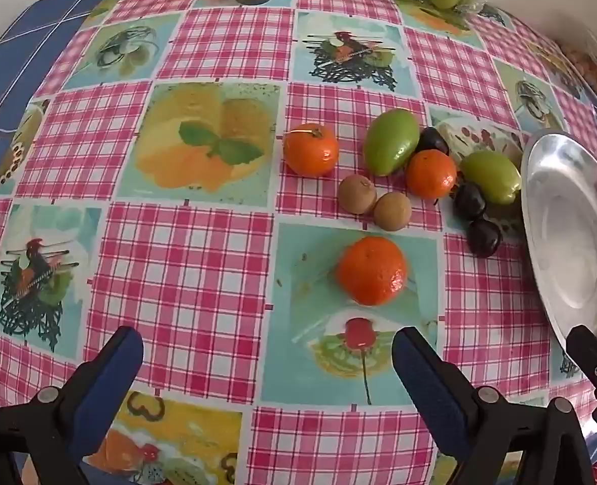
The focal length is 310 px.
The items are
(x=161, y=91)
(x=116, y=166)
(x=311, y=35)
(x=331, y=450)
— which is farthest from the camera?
(x=311, y=35)

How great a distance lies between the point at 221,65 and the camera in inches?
9.72

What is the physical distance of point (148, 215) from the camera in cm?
20.1

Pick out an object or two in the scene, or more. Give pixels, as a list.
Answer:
- steel bowl (579, 228)

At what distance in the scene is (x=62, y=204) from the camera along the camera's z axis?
0.198 m

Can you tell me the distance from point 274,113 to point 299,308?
0.497 ft

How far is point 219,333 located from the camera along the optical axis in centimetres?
18.2

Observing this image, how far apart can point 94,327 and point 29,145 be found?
0.209 metres

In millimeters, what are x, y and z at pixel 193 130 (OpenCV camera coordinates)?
(-82, -90, 224)

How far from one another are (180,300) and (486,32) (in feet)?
1.674

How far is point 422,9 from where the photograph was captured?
11.92 inches

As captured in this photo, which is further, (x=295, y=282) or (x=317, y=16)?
(x=317, y=16)

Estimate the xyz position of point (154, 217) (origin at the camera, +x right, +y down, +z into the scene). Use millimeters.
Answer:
(-101, -18, 201)

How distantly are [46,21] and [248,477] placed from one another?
2.163 ft

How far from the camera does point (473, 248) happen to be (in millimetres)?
206

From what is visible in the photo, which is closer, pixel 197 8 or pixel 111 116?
pixel 111 116

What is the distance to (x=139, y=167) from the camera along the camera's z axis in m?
0.211

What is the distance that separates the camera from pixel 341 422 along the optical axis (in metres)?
0.169
